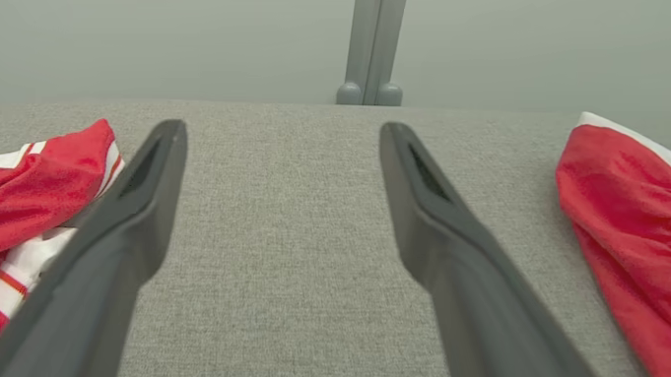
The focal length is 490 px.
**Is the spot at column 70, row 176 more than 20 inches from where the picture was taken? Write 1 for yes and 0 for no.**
0

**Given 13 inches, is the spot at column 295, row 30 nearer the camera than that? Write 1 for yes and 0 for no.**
0

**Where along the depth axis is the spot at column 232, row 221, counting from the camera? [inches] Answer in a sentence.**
The distance between the lens and the spot at column 232, row 221 is 11 inches.

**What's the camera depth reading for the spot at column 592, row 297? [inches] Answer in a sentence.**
The distance from the camera to the spot at column 592, row 297 is 11 inches.

